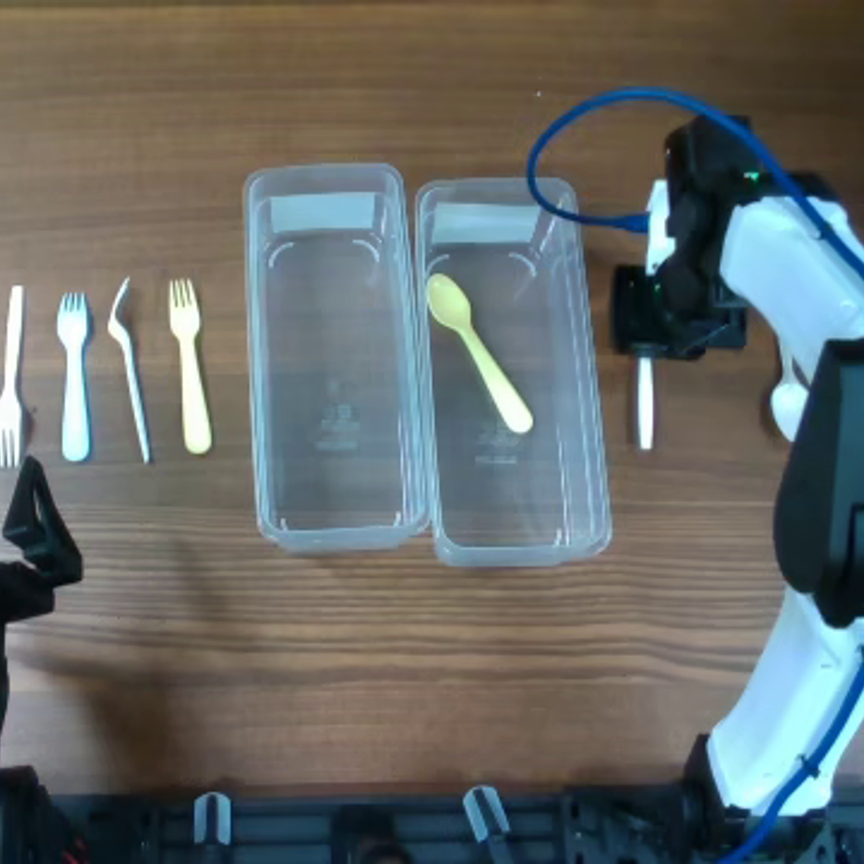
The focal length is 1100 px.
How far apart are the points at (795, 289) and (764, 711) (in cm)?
24.3
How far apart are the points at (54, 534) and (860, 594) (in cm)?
48.6
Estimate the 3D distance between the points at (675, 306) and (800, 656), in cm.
31.0
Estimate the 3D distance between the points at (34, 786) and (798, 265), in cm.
56.5
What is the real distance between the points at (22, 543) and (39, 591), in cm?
3.6
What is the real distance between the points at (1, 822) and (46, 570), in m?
0.161
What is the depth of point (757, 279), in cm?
65.2
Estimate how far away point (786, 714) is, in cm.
61.1
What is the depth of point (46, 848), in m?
0.709
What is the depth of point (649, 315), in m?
0.857
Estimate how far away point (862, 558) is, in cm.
51.4
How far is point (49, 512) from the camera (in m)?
0.739
